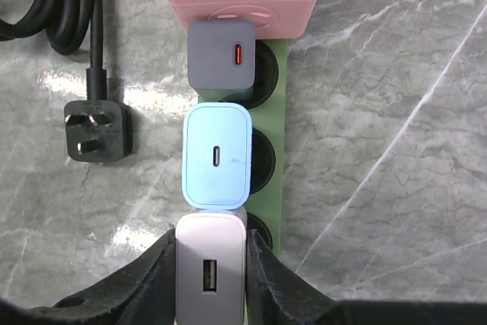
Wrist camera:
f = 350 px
To make the green power strip @ [277, 166] bump the black plug @ [98, 132] by a sideways shove, should the shove go leftward or rightward, as the camera sees it?
leftward
To spot the black plug @ [98, 132] near the beginning of an edge-to-edge sweep of the photo, should the sweep begin at the right or left edge?
left
